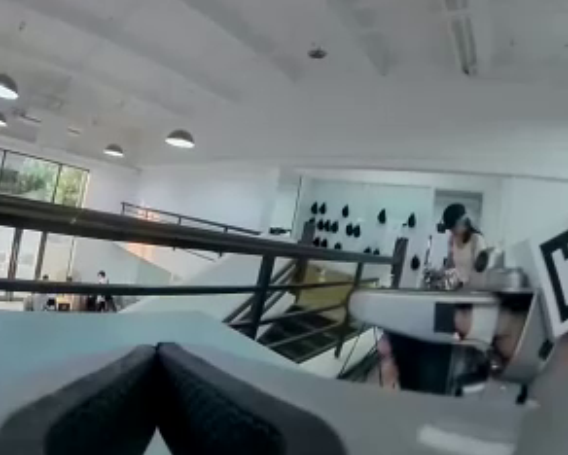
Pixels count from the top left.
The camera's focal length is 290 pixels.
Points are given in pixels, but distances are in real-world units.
Distance from point (x=106, y=39) to point (x=298, y=72)? Round it. Reply in plain English. Answer: Estimated: 3.0 meters.
Of the two, point (x=203, y=242) and point (x=94, y=339), which is closest to the camera? Reply in plain English. Answer: Point (x=94, y=339), I think.
Distance of point (x=251, y=39) from the lens? Round it. Reply in plain English. Answer: 3.6 meters, roughly.
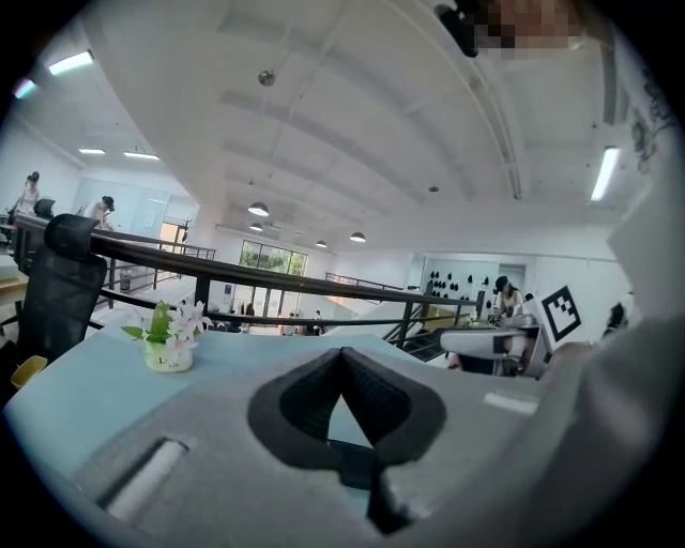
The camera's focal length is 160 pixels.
Distance from point (x=354, y=224) to point (x=358, y=128)? Round it. Reply in plain English. Answer: Estimated: 3.9 meters.
Of the two, point (x=483, y=341) and point (x=353, y=273), which is closest to the camera? Reply in plain English. Answer: Point (x=483, y=341), I think.
Distance of point (x=358, y=128) from the lens? Round it. Reply in plain English. Answer: 2.4 meters, roughly.
